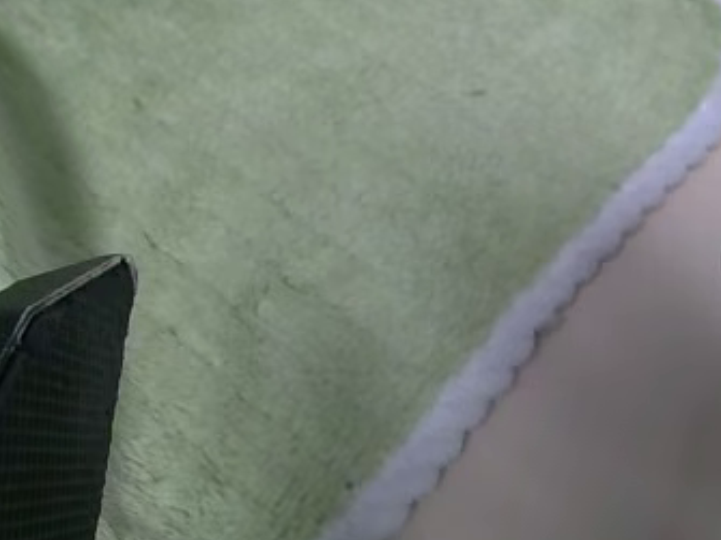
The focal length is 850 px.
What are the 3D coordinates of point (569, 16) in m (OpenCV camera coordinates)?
(0.055, -0.067, 0.221)

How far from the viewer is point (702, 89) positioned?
0.687ft

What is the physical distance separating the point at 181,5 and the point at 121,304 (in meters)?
0.136

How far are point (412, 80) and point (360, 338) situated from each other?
0.240 feet

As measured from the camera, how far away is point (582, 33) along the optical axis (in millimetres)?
218

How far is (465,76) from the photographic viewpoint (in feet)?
0.679

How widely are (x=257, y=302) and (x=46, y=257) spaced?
0.141ft

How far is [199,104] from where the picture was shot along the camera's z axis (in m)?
0.196

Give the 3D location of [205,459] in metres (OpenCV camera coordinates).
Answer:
(-0.027, 0.033, 0.148)

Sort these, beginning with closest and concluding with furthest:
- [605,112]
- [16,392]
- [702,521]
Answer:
[16,392] → [702,521] → [605,112]

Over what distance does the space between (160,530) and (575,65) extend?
0.146 m

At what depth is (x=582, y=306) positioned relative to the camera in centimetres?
17.3

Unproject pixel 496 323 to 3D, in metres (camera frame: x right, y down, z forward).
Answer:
(0.027, 0.010, 0.169)

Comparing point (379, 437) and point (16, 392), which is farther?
point (379, 437)

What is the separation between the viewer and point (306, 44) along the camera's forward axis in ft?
0.688

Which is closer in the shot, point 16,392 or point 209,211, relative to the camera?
point 16,392

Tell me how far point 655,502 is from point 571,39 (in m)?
0.120

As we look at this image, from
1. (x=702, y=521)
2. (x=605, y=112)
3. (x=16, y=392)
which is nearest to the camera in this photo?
(x=16, y=392)

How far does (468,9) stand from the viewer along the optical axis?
0.220 m

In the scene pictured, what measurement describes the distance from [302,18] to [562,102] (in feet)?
0.227

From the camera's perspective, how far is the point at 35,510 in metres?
0.072

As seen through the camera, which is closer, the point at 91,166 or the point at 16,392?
the point at 16,392

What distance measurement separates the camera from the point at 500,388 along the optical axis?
162mm
